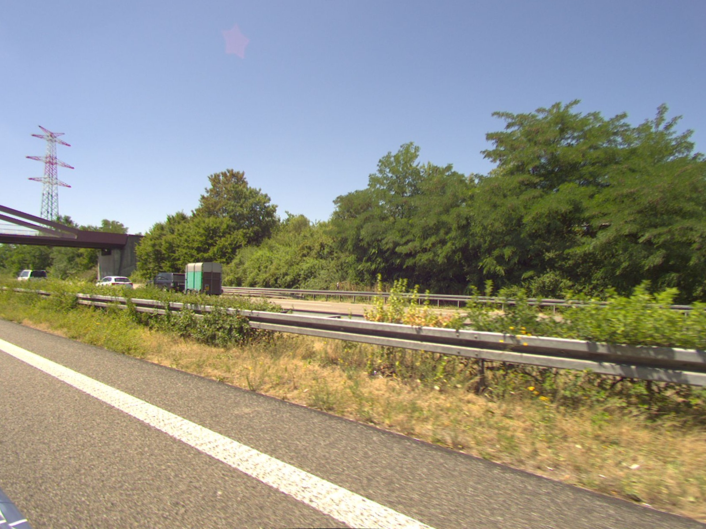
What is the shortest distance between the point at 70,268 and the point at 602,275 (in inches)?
3269

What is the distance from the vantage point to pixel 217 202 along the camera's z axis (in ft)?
182

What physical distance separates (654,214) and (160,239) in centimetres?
5005

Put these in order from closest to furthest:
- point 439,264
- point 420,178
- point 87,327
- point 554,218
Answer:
point 87,327, point 554,218, point 439,264, point 420,178

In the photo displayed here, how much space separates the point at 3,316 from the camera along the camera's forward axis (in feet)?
45.5

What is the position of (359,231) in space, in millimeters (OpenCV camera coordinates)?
(493, -2406, 33080)

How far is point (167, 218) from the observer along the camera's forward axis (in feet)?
189

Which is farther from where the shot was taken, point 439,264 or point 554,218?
point 439,264

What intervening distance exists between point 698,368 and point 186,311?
26.9ft

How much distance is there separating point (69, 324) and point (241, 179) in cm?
4906

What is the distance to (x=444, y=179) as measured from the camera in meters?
30.9

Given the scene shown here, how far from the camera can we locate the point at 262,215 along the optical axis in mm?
54889

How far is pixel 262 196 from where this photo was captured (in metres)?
56.8

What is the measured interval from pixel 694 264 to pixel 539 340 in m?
23.4

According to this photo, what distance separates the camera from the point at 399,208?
3628 cm

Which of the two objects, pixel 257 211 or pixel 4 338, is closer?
pixel 4 338

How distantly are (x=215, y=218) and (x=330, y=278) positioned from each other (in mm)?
22325

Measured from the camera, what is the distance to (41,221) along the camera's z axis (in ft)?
182

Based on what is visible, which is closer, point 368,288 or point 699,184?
point 699,184

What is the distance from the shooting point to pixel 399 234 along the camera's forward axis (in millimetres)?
30386

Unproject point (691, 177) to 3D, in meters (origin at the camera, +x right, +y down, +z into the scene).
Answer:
(16.31, -4.07, 22.04)

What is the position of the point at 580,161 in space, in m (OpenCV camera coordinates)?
(12.97, -5.73, 25.81)

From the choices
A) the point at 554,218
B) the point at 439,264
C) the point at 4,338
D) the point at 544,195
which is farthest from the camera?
the point at 439,264
